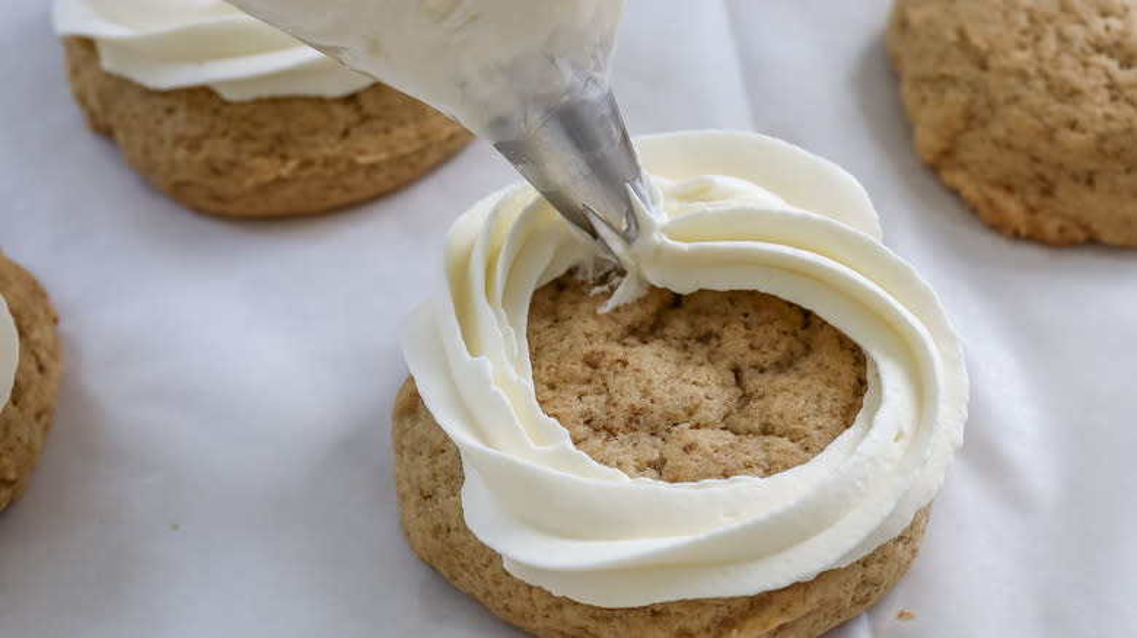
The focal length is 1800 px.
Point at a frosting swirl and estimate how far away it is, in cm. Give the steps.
Position in the image: (684, 255)
Opposite edges: (435, 417), (955, 343)
Apparent span = √((955 − 435)² + (417 − 343)²) = 525 px
Actual span ≈ 6.9 cm
Distance from the camera = focal length × actual span / apparent span = 1800 × 6.9 / 525 = 23.7 cm
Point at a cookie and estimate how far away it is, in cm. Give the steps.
Position in the image: (264, 142)
Opposite edges: (89, 121), (454, 153)
Apparent span = √((454 − 89)² + (153 − 121)²) = 366 px
Actual span ≈ 6.1 cm
Distance from the camera = focal length × actual span / apparent span = 1800 × 6.1 / 366 = 30.0 cm
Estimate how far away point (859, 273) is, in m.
0.243
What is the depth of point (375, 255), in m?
0.298
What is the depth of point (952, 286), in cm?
28.6
